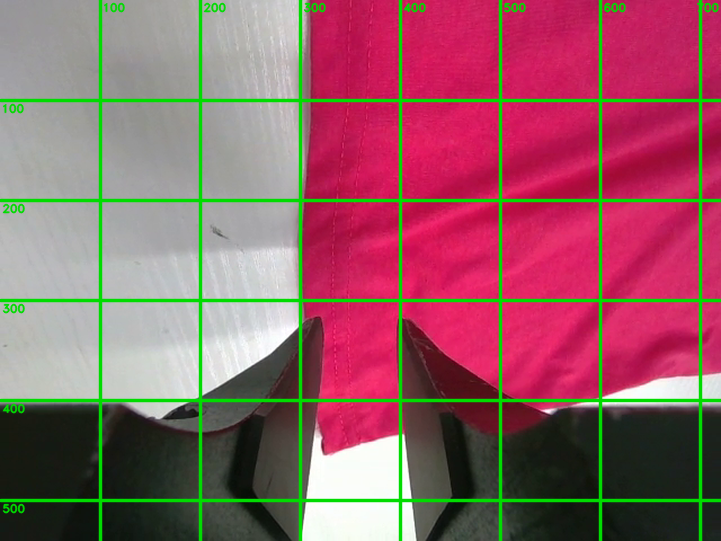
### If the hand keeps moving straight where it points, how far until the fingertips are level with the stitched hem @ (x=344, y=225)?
about 0.039 m

